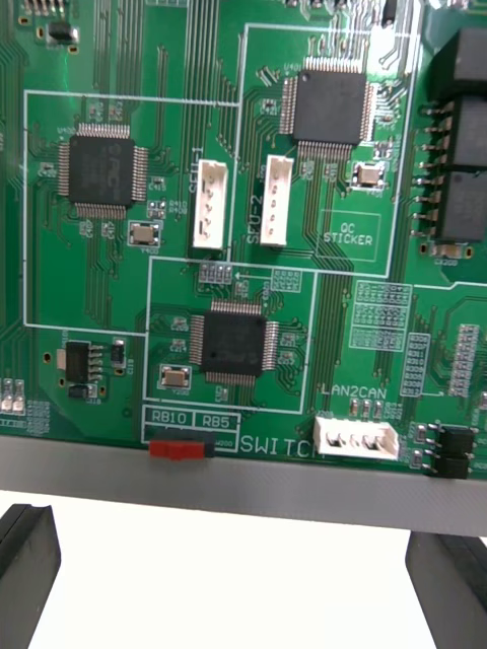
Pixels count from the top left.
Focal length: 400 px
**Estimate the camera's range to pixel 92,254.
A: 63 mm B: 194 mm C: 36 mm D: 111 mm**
A

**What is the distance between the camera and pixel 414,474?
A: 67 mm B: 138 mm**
A

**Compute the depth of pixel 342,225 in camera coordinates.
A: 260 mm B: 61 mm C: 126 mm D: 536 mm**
B

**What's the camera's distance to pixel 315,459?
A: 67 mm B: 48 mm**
A

